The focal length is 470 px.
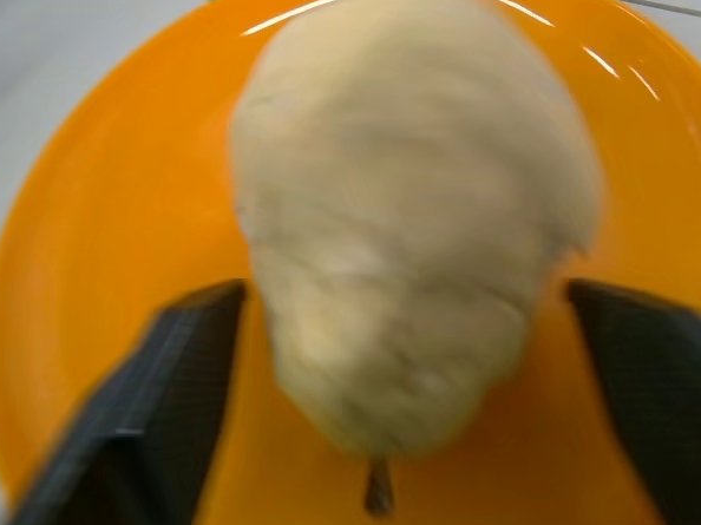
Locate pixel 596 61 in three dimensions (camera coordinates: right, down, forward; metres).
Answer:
(0.069, -0.056, 0.132)

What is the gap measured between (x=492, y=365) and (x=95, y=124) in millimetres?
154

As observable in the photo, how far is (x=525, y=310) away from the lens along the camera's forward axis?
0.082 m

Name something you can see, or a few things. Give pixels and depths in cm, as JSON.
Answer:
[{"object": "fruit", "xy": [401, 228], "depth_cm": 7.2}]

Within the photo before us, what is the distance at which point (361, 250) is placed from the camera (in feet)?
0.240

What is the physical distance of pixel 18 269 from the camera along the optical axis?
5.11 inches

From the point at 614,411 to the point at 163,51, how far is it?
17.9cm

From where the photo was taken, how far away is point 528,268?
0.267 feet

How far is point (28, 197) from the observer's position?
0.141 meters

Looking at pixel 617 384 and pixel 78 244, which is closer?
pixel 617 384

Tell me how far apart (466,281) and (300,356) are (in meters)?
0.029

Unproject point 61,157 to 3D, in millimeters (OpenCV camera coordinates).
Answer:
(-96, -35, 151)

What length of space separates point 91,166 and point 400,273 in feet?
0.434

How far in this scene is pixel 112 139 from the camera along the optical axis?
0.531ft

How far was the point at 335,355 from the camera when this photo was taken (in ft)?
0.234

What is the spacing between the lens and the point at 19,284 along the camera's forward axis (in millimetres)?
128

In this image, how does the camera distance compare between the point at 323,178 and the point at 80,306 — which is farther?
the point at 80,306

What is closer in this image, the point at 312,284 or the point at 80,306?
the point at 312,284
